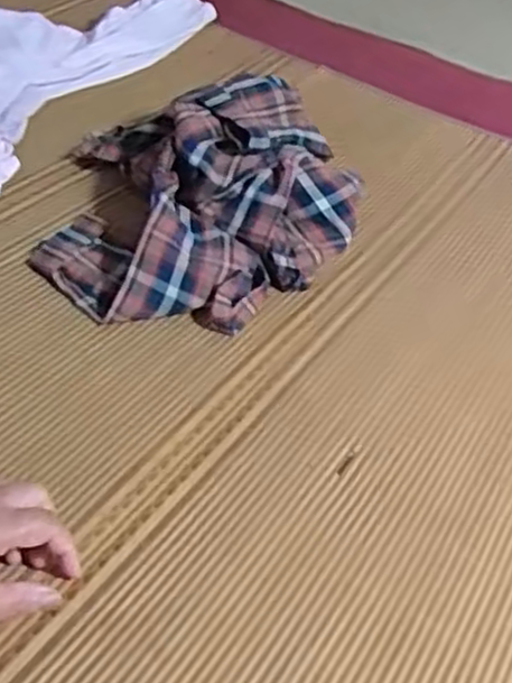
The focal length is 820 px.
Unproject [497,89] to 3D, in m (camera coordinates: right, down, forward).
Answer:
(0.402, -0.420, 1.372)

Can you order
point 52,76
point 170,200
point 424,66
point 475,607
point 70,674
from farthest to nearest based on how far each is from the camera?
point 424,66 > point 52,76 > point 170,200 > point 475,607 > point 70,674

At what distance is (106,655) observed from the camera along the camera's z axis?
1.720 ft

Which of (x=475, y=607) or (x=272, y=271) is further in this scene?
(x=272, y=271)

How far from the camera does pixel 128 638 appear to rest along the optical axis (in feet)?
1.76

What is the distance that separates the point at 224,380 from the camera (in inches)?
28.40

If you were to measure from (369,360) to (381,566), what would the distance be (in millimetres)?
214

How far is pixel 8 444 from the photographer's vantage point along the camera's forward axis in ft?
2.37

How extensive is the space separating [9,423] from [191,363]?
169mm

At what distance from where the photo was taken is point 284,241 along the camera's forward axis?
0.82m

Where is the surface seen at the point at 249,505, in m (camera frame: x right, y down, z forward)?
(-0.006, 0.123, 0.636)

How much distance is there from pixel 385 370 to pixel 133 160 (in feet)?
1.17

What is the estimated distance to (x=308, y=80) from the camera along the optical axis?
1158mm

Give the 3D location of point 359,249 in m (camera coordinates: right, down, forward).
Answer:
(0.111, -0.100, 0.896)

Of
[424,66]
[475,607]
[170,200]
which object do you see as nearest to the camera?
[475,607]

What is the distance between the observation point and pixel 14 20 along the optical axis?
3.667ft

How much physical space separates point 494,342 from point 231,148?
0.33 metres

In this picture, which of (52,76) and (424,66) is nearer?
(52,76)

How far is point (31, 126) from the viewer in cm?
96.9

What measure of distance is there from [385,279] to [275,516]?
33.7cm

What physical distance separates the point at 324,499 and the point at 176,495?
0.12 m

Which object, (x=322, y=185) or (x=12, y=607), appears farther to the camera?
(x=322, y=185)

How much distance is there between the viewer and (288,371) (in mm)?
745
